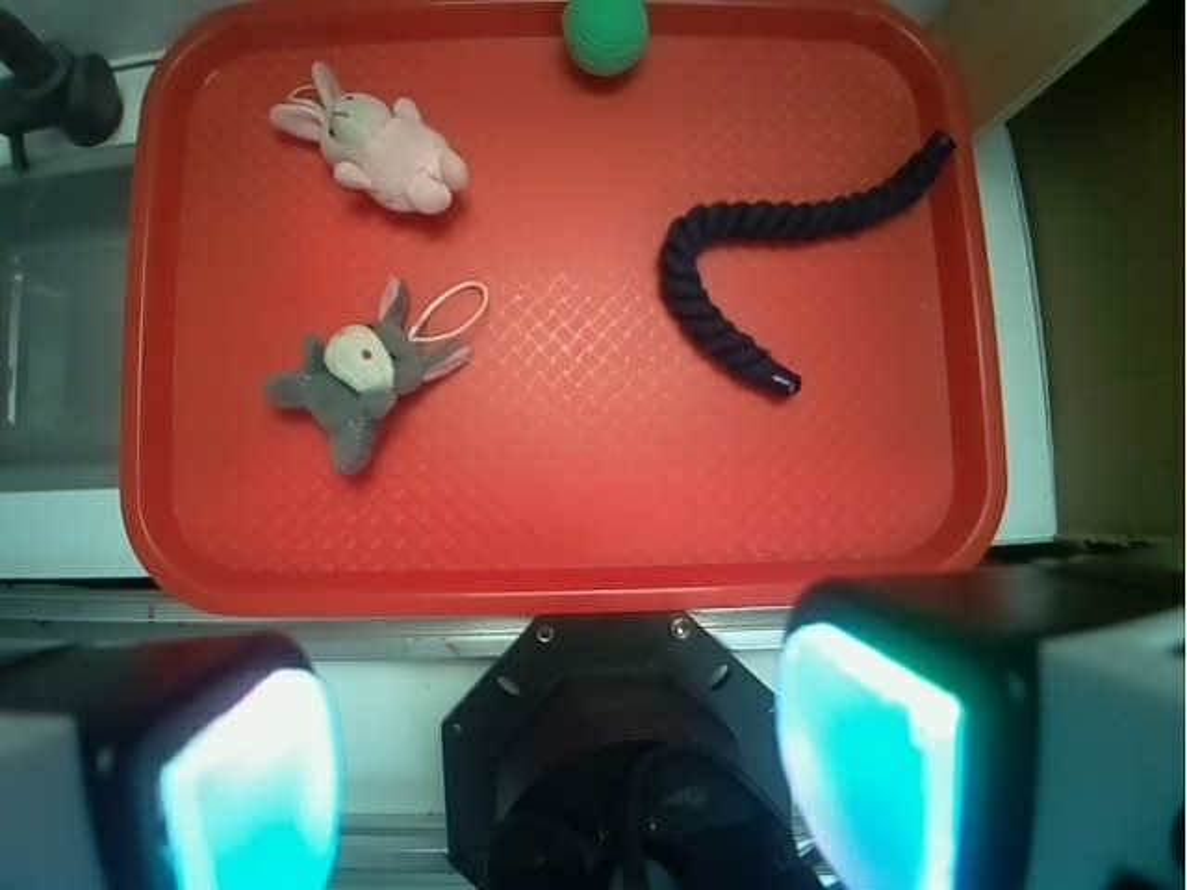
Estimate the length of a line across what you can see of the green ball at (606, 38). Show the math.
True size ≈ 3.9 cm
Edge pixels: (564, 38), (648, 38)
Apparent size = 648 − 564 = 84 px
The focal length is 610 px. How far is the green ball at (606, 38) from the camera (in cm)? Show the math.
Depth = focal length × true size ÷ apparent size = 610 × 3.9 ÷ 84 = 28.3 cm
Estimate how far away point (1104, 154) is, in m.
0.254
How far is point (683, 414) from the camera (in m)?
0.291
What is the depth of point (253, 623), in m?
0.281
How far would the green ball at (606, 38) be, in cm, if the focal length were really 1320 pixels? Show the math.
Depth = focal length × true size ÷ apparent size = 1320 × 3.9 ÷ 84 = 61.3 cm
